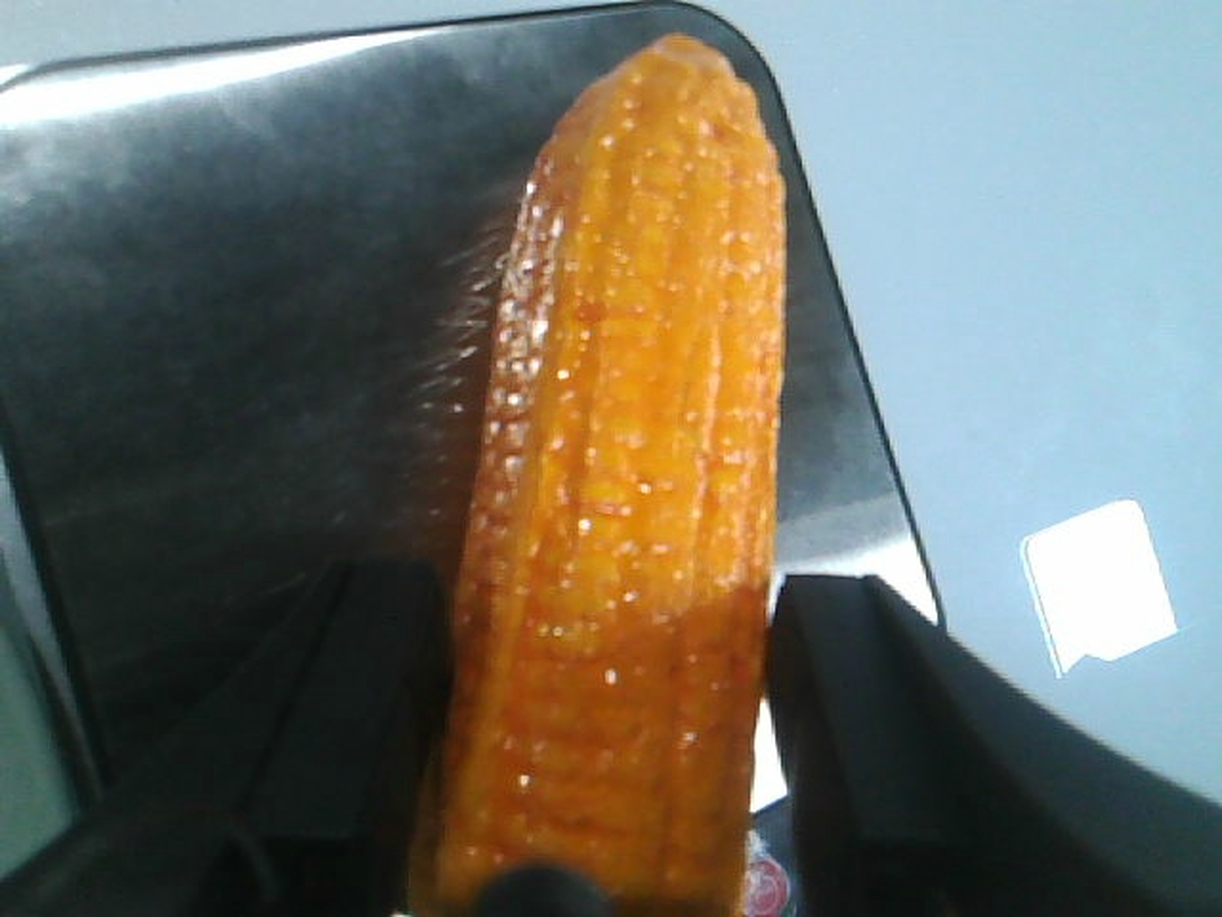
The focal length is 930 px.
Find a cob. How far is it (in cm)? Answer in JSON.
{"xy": [611, 602], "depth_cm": 10.2}
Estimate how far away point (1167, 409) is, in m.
0.26
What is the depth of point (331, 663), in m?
0.09
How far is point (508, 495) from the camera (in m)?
0.11
